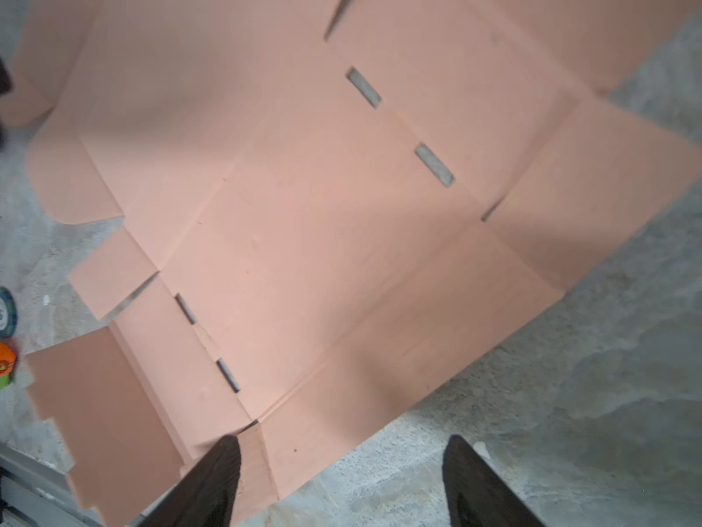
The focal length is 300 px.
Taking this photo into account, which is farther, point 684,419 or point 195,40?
point 195,40

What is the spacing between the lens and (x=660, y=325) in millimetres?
105

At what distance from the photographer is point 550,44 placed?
0.114 m

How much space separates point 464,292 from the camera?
0.123 meters

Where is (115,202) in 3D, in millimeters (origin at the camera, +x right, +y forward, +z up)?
(-152, 184, 37)

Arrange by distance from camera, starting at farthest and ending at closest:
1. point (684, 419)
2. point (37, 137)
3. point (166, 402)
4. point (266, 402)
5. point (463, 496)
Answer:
point (37, 137) > point (166, 402) > point (266, 402) > point (684, 419) > point (463, 496)

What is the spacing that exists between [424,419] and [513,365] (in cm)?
4.2

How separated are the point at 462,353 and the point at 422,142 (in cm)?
8.3

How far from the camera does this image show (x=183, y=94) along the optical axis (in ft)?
0.541

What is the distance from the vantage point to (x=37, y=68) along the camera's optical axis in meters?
0.205

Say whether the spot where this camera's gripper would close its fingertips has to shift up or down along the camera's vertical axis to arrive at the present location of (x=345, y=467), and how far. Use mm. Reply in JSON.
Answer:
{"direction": "down", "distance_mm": 37}

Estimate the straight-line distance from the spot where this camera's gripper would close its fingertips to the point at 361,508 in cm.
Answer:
7.4

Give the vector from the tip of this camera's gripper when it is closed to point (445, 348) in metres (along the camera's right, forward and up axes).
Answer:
(0.046, 0.035, 0.023)

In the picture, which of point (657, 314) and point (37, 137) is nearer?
point (657, 314)

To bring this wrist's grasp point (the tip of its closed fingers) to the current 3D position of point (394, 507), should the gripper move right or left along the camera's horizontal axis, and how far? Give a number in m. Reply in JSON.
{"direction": "right", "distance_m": 0.027}

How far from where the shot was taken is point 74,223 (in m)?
0.199

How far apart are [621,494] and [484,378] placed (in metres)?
0.057

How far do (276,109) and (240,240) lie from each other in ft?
0.207

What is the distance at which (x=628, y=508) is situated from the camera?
0.107 m

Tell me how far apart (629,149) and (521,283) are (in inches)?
2.06

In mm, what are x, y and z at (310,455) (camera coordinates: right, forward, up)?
(-21, 145, -92)

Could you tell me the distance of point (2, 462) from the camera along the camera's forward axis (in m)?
0.238

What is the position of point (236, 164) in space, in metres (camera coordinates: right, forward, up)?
(-0.060, 0.155, 0.047)

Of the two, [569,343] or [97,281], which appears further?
[97,281]

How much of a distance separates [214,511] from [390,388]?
0.083 meters

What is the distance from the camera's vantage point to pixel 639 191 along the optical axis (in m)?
0.107

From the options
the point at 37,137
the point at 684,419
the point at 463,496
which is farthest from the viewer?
the point at 37,137
